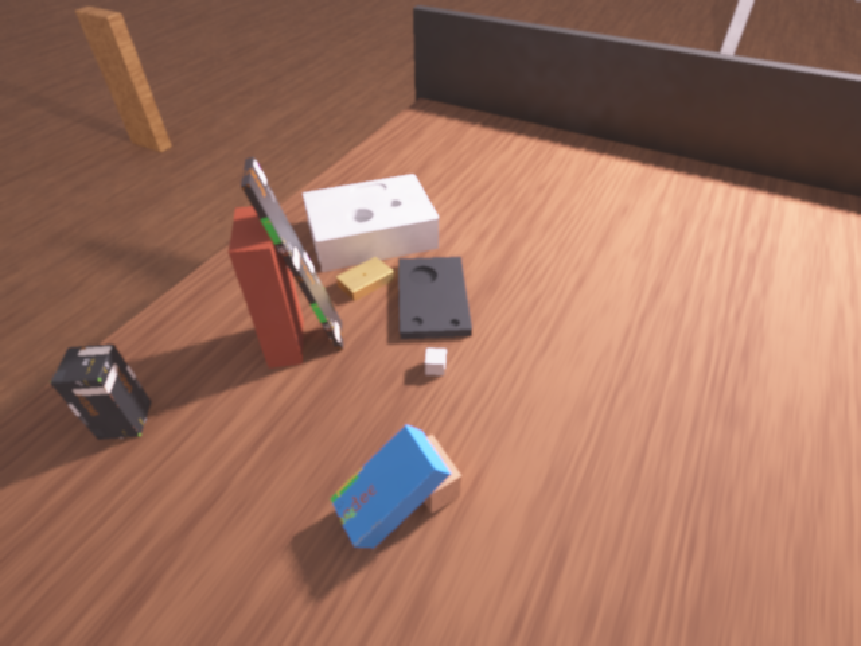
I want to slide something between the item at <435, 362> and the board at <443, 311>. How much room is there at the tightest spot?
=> 3.3 cm
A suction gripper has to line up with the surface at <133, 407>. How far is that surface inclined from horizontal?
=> 90 degrees
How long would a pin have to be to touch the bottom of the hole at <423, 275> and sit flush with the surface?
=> 0.6 cm
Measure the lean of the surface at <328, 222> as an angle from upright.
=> 90 degrees
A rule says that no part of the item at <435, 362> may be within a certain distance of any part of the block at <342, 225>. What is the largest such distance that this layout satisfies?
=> 18.7 cm
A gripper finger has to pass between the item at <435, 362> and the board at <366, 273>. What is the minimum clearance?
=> 13.1 cm
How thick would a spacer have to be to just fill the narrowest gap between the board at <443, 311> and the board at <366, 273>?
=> 0.7 cm
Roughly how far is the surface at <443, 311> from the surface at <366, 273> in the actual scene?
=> 11.5 cm
